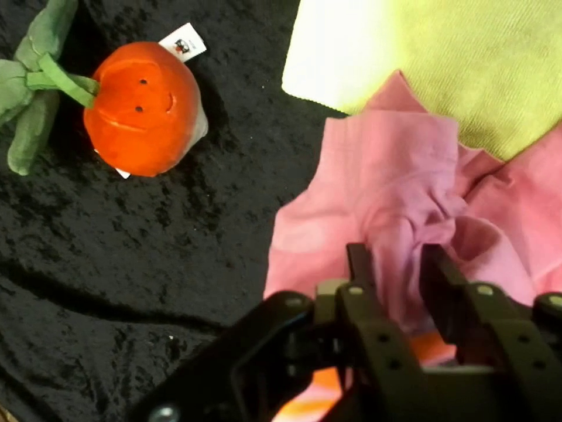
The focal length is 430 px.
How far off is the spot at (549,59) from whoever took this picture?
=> 25 centimetres
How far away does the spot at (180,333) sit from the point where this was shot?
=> 40 centimetres
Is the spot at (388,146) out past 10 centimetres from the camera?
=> yes
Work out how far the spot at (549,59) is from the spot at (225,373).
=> 26 centimetres
